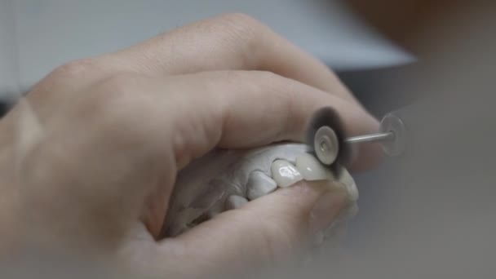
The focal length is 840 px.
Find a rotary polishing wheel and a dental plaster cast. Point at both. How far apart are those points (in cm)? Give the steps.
Rotary polishing wheel: pixel (343, 147), depth ≈ 23.3 cm
Dental plaster cast: pixel (245, 183), depth ≈ 24.1 cm
Difference across the image ≈ 2.9 cm
Depth difference = 24.1 - 23.3 = 0.8 cm
Straight-line distance = √(difference across the image² + depth difference²) = √(2.9² + 0.8²) = 3.0 cm
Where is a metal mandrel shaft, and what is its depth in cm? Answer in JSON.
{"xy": [370, 138], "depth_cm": 23.9}
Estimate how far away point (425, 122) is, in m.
0.237
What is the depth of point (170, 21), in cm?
35.2
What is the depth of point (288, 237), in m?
0.230
